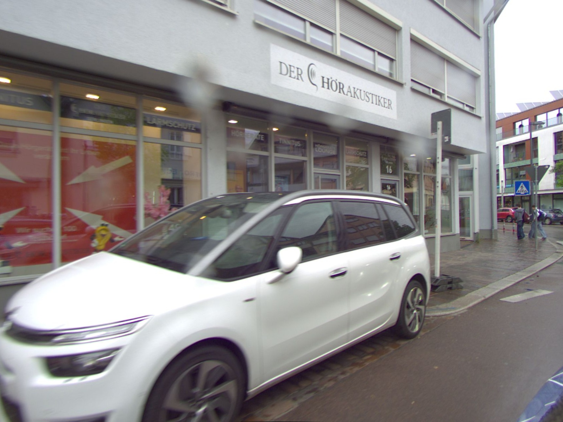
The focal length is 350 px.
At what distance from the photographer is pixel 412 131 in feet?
29.8

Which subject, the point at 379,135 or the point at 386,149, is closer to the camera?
the point at 379,135

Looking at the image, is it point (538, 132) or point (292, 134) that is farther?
point (538, 132)

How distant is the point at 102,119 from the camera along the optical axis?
5294 millimetres

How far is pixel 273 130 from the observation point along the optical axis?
862 centimetres

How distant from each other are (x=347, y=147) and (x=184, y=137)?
4.11 metres

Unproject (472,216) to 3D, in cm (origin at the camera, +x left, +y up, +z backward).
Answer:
(-895, -27, -1642)

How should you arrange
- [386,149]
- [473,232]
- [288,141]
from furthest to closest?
[473,232], [386,149], [288,141]

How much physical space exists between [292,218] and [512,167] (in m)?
50.4

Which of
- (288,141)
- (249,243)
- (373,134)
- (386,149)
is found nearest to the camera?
(249,243)

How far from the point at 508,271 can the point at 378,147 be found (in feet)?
14.2

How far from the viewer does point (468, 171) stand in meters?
19.0

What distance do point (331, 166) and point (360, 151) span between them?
1249mm

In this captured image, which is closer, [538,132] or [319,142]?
[319,142]

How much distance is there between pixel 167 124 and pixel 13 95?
6.80 feet

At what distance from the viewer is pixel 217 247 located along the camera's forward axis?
4.07m

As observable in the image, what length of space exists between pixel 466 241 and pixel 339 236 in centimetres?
1473

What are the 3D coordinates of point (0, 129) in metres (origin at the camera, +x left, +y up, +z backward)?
(4.22, 1.18, -5.20)

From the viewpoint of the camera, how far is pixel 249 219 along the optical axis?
8.59ft

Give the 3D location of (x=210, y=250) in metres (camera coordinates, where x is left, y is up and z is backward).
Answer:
(0.80, -0.43, -3.94)

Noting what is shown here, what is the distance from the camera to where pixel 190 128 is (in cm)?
622

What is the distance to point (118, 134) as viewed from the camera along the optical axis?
17.8 ft

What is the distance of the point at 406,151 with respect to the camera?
11969 mm
